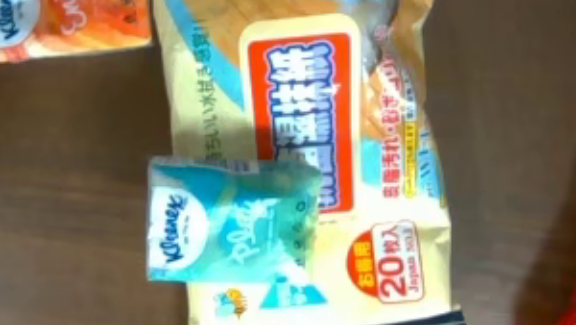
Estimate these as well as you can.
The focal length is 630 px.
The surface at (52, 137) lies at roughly 307 mm from the camera.
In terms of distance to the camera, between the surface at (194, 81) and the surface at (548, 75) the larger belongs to the surface at (548, 75).
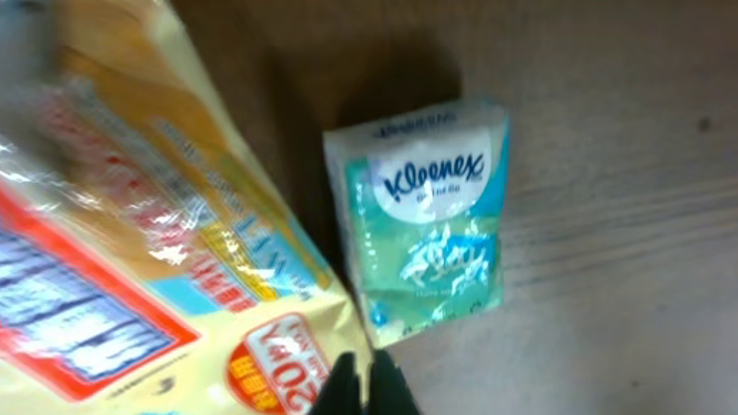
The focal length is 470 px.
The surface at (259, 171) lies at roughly 138 mm from the camera.
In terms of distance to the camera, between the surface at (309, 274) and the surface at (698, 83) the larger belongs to the surface at (698, 83).
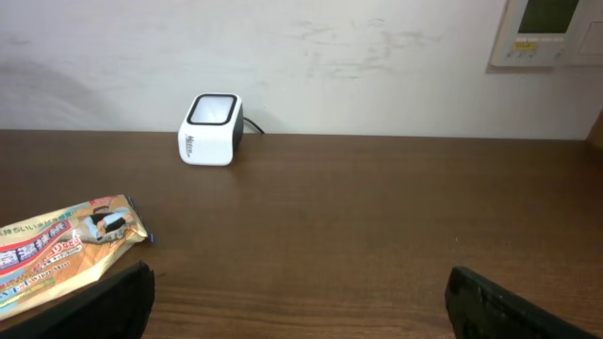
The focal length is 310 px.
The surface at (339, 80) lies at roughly 587 mm from the camera.
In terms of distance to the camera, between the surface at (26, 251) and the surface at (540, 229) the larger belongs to the surface at (540, 229).
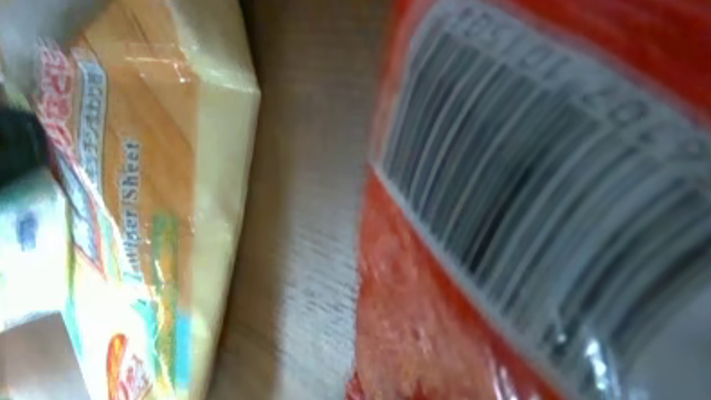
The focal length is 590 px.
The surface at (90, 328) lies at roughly 193 mm from the camera.
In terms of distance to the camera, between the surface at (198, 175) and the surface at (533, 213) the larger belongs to the surface at (198, 175).
